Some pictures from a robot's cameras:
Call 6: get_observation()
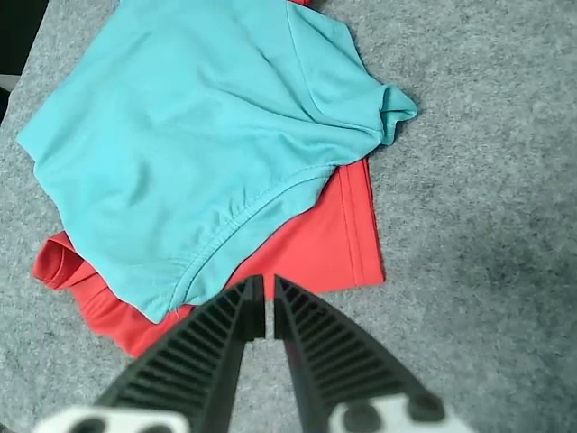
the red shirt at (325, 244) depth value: 10.3 inches
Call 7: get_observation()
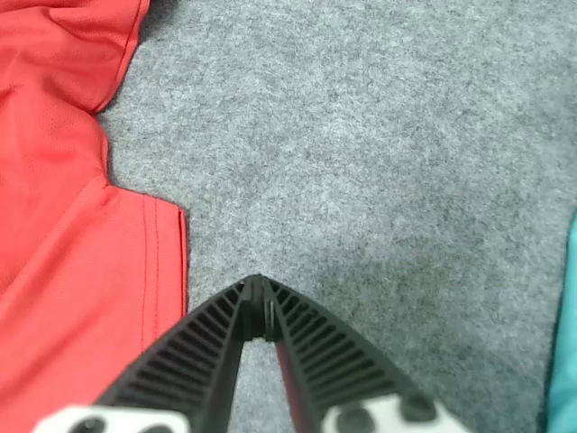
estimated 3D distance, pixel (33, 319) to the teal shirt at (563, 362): 9.0 inches
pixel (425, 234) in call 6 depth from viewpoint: 9.7 inches
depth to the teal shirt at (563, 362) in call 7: 6.9 inches
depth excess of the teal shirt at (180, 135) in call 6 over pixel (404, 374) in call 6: 8.4 inches
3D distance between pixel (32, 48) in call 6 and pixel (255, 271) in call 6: 14.0 inches
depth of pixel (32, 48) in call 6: 16.6 inches
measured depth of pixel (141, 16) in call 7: 8.4 inches
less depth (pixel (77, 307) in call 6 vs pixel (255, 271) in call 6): pixel (255, 271) in call 6
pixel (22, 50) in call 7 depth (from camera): 7.5 inches
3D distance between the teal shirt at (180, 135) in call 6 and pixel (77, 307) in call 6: 6.3 inches
